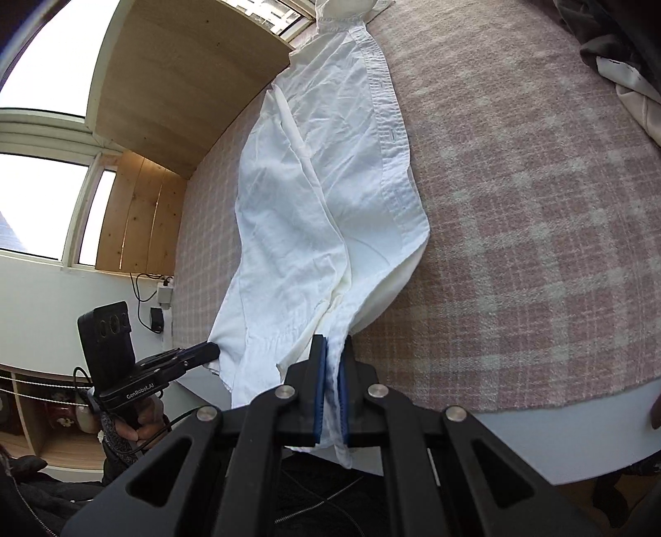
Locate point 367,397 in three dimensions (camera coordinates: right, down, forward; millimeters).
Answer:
(11, 37, 71)

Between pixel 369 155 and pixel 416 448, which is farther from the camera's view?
pixel 369 155

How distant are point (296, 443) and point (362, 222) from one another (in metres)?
0.121

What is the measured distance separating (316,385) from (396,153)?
0.137 m

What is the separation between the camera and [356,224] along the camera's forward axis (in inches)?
5.90

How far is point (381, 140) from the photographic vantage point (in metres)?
0.148

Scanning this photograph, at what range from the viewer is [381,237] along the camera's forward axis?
0.140 metres

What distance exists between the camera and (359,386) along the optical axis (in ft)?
0.262

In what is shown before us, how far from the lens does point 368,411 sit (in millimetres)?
69

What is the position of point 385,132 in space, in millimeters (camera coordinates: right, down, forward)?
(38, -97, 148)

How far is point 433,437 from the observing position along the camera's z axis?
0.060 metres

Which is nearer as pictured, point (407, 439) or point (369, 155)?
point (407, 439)

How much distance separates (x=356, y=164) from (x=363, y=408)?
0.470 feet

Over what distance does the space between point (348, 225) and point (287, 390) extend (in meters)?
0.107

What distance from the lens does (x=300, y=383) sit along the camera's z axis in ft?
0.273

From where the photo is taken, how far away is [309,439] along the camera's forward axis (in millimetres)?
61

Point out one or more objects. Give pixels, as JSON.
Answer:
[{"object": "shirt", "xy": [322, 198]}, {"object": "wooden panel", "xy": [186, 74]}]
